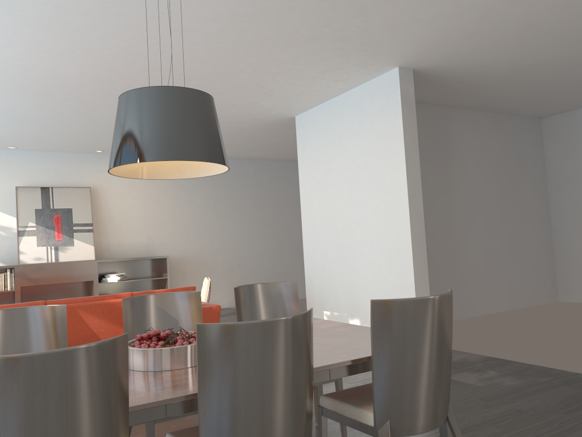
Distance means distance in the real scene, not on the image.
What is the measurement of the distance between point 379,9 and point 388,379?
10.7 feet

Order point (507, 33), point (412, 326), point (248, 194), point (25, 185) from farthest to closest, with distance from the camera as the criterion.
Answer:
1. point (248, 194)
2. point (25, 185)
3. point (507, 33)
4. point (412, 326)

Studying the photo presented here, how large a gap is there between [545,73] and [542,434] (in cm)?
473

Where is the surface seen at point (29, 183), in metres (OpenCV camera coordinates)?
(-4.57, -0.53, 8.82)

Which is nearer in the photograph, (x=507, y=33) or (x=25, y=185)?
(x=507, y=33)

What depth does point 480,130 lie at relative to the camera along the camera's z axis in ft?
26.0

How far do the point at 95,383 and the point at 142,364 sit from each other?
2.42 feet

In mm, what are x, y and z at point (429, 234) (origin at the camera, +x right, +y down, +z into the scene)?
(1964, 292, 7152)

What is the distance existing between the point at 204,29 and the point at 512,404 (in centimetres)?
386

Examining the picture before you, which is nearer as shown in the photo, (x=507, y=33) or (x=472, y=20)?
(x=472, y=20)

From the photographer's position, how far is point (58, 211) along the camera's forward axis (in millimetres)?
8827

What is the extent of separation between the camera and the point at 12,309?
107 inches

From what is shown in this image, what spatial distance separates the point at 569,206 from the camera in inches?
329

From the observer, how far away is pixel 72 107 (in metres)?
6.47

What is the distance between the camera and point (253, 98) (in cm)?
654

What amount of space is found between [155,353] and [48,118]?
582 cm

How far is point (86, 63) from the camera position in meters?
5.04

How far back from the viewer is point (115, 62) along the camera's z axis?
5052mm

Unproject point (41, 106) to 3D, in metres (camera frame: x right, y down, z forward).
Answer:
(-3.14, -1.36, 6.34)

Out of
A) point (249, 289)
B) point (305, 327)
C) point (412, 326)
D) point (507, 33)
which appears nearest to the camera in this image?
point (305, 327)

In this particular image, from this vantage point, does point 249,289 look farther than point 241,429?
Yes

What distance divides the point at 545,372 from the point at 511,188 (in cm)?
449

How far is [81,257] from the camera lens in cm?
881
